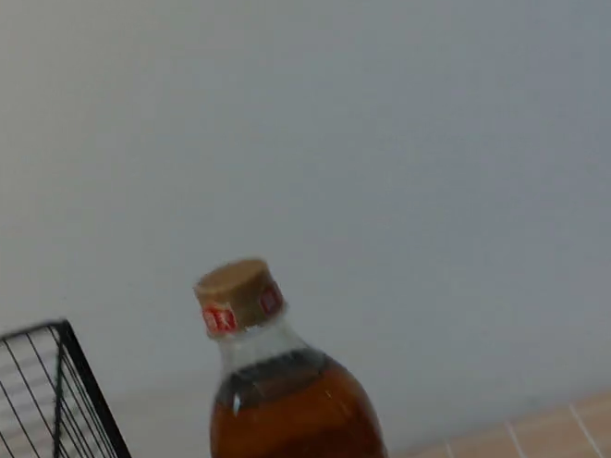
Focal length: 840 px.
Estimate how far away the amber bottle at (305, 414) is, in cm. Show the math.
Physical size ≈ 7.2 cm
Edges: (209, 444), (367, 396)
Size in the image = √((367 - 209)² + (444 - 396)²) = 165 px
Distance from the camera = focal length · physical size / size in the image = 840 · 7.2 / 165 = 36.7 cm
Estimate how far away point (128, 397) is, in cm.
63.1
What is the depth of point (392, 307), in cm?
61.0
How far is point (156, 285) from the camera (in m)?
0.592
